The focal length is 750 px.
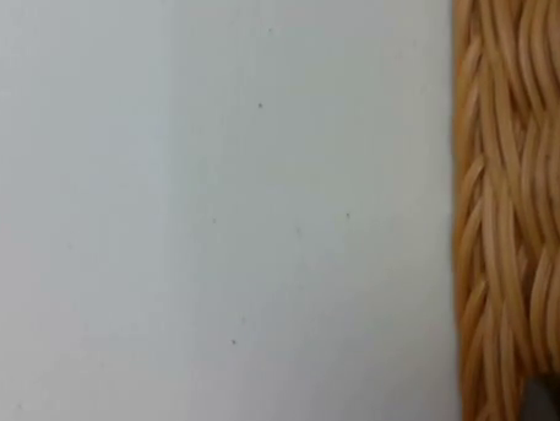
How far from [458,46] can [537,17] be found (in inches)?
0.85

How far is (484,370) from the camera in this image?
0.417 ft

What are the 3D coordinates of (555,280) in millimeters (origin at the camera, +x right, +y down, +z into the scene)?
(42, 11, 112)

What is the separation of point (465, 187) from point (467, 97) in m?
0.016

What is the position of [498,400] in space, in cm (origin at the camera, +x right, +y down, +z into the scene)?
(3.6, 3.2, 12.4)

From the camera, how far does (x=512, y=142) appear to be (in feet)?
0.396

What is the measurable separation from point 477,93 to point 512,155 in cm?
1.5

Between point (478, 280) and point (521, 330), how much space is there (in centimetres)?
1.4

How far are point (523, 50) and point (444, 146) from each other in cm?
3.0

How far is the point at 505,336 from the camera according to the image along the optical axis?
4.77 inches

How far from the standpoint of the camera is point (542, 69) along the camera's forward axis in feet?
0.378

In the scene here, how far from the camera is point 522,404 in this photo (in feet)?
0.383

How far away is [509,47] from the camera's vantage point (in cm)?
12.2

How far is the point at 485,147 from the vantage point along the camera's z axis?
0.127m

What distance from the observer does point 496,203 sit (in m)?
0.125

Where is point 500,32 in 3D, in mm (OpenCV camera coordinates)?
(37, -30, 124)

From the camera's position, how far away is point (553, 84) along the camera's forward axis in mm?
115
